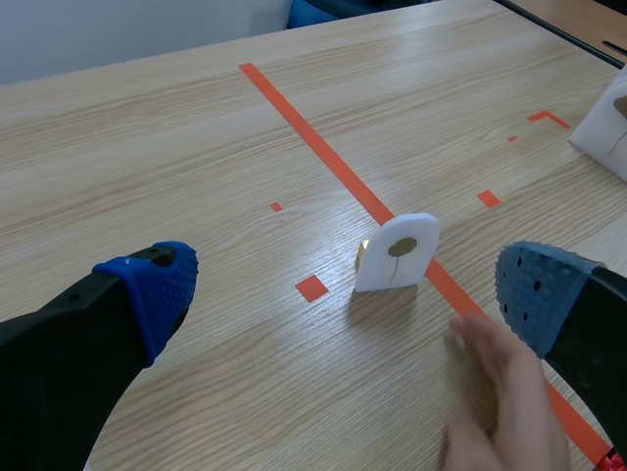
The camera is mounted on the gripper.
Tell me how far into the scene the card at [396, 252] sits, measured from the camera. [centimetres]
27.0
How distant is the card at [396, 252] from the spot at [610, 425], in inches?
7.6
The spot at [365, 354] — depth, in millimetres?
273
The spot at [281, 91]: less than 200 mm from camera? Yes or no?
no
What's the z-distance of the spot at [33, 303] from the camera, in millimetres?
268
